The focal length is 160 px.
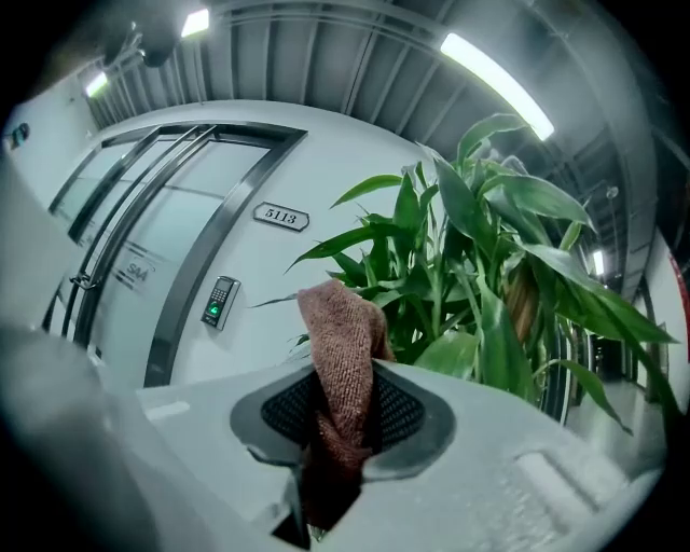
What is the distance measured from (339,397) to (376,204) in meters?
0.916

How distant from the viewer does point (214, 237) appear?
1.836ft

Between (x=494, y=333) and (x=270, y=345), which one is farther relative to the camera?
(x=270, y=345)

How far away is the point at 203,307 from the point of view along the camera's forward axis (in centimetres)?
48.1

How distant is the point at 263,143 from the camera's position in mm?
884

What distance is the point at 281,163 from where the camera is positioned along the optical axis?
805mm

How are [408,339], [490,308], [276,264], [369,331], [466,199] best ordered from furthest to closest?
[276,264] → [408,339] → [466,199] → [490,308] → [369,331]

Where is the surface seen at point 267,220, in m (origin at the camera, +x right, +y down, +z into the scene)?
(-0.354, -0.254, 0.659)

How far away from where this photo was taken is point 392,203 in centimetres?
88.0

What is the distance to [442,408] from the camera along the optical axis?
0.139ft

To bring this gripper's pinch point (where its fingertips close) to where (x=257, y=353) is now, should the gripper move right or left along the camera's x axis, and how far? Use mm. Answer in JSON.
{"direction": "left", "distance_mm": 299}

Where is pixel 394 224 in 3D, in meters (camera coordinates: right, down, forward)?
(0.070, -0.080, 0.236)

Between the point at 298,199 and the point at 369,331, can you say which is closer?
the point at 369,331

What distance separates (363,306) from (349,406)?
5.5 centimetres

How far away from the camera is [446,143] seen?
125.4 centimetres

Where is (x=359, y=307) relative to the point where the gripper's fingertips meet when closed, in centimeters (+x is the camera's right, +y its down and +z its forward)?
(1.4, -3.5, -1.1)

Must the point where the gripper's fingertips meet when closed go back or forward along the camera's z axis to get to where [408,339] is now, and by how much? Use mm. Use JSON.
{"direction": "forward", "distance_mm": 136}

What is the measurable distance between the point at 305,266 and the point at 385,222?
454mm

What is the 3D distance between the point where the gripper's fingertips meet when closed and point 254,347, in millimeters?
523

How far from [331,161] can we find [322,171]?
0.466 ft

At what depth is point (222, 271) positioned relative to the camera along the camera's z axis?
1.783 feet

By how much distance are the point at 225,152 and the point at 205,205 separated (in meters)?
0.523

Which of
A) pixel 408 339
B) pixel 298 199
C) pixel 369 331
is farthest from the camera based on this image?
pixel 298 199

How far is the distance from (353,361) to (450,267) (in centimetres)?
19.9

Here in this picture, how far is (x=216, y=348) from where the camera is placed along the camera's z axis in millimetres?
449

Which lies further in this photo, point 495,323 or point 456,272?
point 456,272

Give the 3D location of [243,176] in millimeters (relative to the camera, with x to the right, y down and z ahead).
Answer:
(-588, -571, 738)
